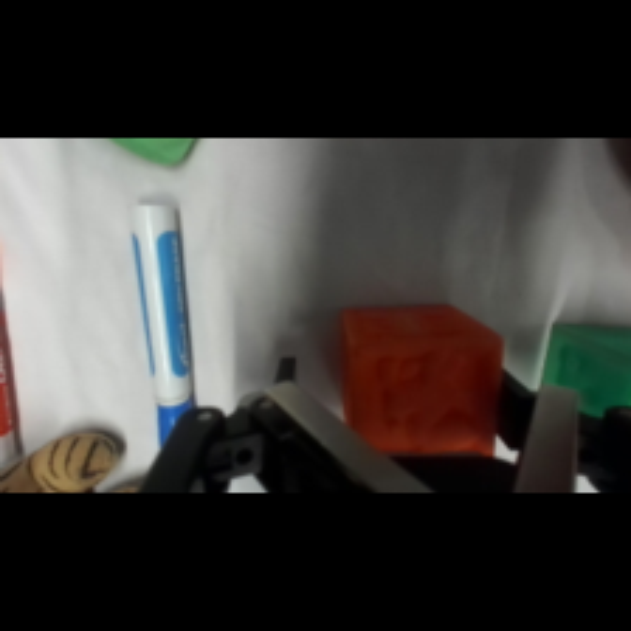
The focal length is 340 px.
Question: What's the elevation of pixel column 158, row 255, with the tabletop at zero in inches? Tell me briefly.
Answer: Its height is 0.6 inches.

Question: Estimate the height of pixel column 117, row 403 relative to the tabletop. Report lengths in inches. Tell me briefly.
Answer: It's 0.0 inches up.

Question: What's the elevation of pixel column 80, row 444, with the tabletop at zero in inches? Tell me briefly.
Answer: Its height is 0.6 inches.

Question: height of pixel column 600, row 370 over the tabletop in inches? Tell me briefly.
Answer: It's 1.0 inches up.

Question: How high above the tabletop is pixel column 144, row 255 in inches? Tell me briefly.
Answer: Its height is 0.6 inches.

